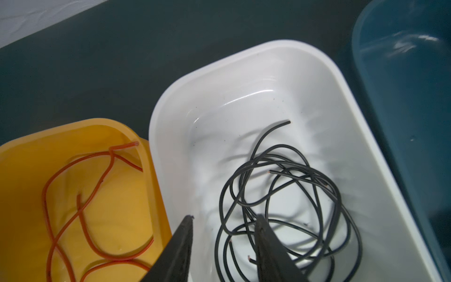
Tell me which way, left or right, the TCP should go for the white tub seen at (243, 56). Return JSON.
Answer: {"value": "right"}
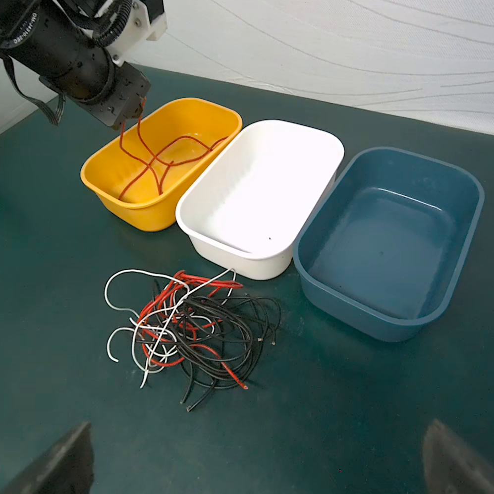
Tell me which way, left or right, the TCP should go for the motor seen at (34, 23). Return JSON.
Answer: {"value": "left"}
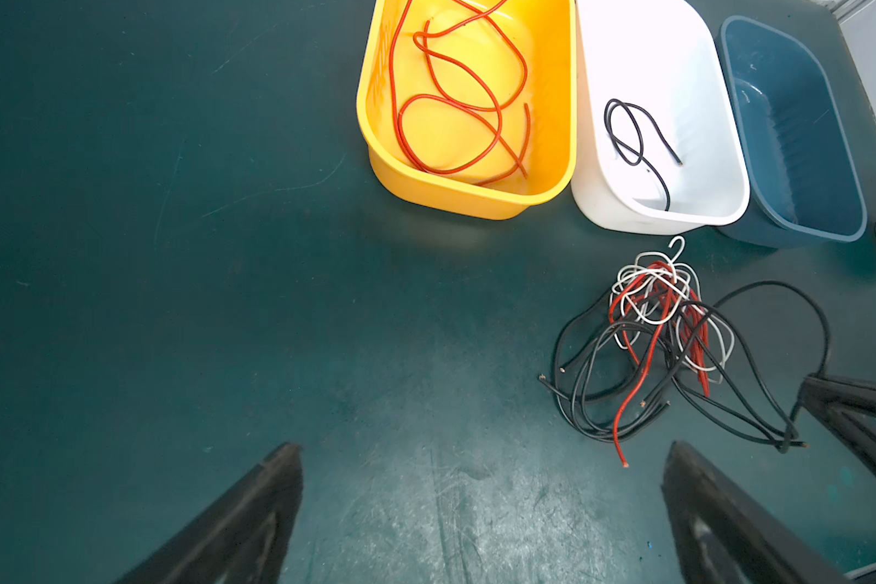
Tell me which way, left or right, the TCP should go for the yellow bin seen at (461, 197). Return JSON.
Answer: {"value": "left"}
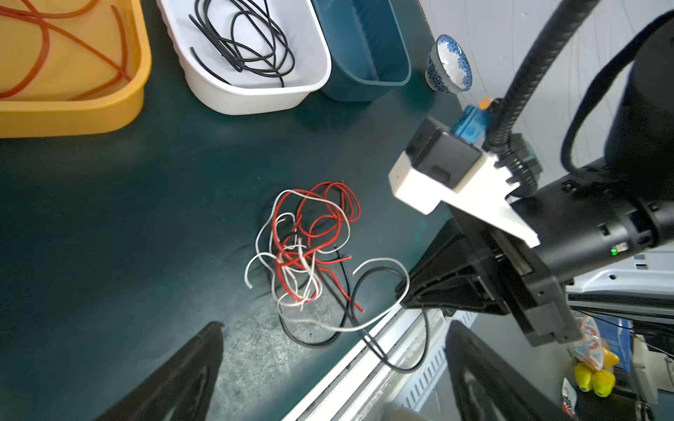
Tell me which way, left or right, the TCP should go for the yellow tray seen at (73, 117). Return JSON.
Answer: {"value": "left"}
